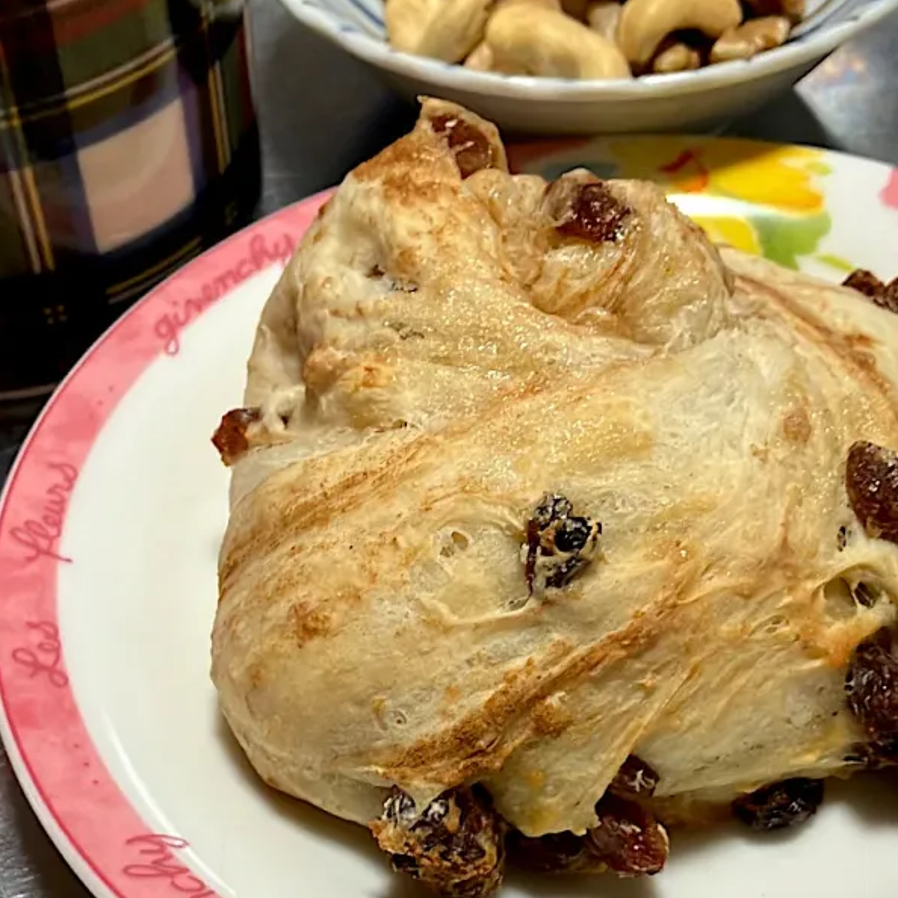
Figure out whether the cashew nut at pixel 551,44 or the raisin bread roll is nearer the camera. raisin bread roll
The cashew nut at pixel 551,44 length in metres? 0.024
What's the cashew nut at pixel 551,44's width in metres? 0.011
